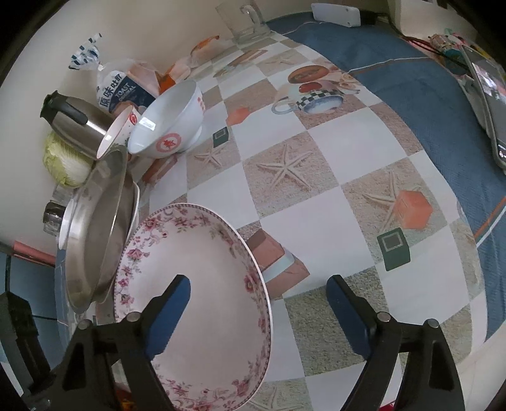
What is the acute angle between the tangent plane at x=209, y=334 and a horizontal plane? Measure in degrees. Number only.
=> 1
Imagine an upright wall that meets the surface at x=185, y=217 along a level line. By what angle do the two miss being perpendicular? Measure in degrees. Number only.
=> 54
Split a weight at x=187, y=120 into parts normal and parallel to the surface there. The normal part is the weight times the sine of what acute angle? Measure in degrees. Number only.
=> 18
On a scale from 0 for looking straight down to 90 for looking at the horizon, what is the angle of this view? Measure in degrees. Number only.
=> 33
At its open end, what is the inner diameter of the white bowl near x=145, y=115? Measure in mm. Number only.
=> 109
